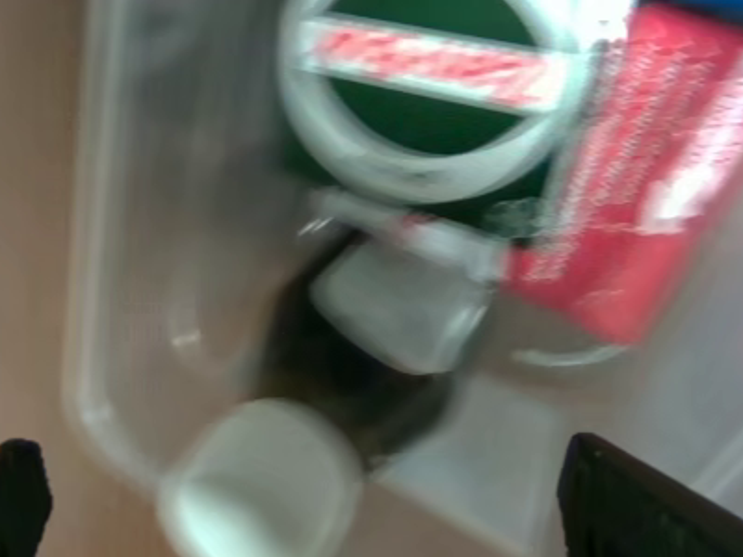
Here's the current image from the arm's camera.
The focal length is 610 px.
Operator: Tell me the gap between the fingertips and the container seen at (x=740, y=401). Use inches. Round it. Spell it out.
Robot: Six inches.
